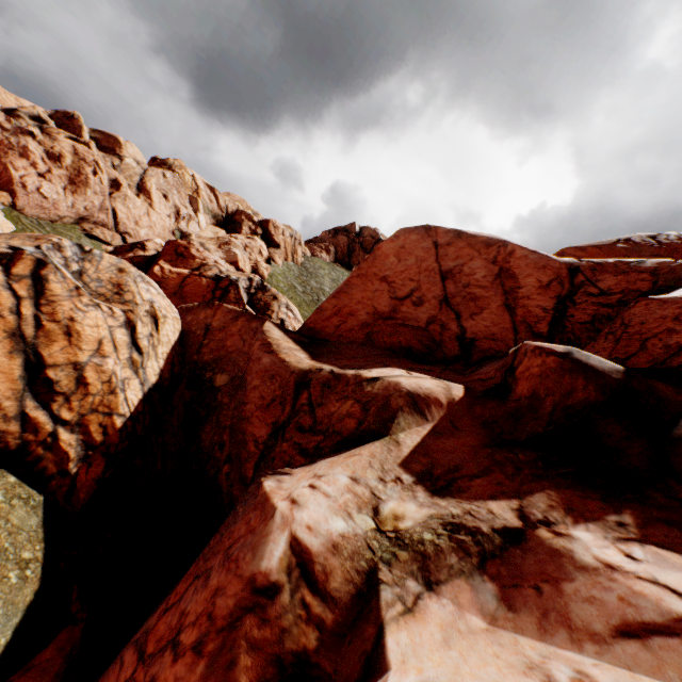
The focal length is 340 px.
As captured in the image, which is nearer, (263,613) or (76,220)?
(263,613)

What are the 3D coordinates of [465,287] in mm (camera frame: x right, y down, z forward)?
(7770, -3368, 21344)

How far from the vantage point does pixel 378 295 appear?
22984 mm

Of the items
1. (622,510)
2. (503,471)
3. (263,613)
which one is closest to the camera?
(263,613)

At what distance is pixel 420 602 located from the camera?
5.59 metres

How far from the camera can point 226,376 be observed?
16.3 metres

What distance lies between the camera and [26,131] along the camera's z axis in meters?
22.4

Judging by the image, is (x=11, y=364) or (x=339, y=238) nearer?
(x=11, y=364)

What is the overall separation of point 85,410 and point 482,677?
12882 millimetres

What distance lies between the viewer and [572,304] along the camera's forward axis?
17453 mm

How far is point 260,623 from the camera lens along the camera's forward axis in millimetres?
5309

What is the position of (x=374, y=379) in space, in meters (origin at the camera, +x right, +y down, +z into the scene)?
(1.19, 1.38, 12.06)

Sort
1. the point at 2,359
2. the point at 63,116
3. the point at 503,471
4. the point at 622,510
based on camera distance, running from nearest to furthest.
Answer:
the point at 622,510 < the point at 503,471 < the point at 2,359 < the point at 63,116

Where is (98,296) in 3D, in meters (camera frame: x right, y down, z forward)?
(-9.82, -1.79, 13.81)

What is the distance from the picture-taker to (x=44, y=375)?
11109 millimetres

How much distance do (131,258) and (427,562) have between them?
82.8 feet

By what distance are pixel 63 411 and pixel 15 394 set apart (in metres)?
1.33

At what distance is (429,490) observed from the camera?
8086mm

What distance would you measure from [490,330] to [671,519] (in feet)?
44.8

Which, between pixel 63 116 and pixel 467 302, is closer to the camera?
pixel 467 302

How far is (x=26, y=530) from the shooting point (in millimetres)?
9383

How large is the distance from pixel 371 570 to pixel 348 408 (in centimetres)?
551

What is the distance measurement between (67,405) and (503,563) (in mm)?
13209
